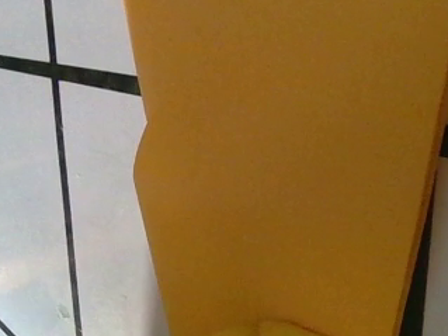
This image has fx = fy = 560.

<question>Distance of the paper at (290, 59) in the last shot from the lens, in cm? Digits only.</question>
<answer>8</answer>
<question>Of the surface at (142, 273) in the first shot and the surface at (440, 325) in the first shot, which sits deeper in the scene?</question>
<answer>surface at (142, 273) in the first shot</answer>
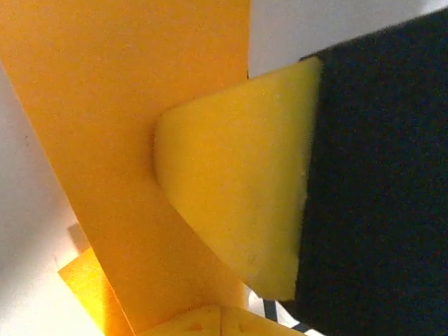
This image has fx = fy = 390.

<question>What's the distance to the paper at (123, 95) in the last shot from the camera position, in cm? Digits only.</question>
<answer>7</answer>
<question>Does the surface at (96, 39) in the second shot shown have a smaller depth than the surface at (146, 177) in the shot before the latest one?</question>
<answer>yes</answer>
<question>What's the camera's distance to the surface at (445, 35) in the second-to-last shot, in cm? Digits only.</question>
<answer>6</answer>
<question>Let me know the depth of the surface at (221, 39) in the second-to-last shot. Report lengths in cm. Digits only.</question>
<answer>8</answer>
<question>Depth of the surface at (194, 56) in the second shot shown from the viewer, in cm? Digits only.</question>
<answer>8</answer>
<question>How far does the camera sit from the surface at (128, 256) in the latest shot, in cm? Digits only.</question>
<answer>7</answer>
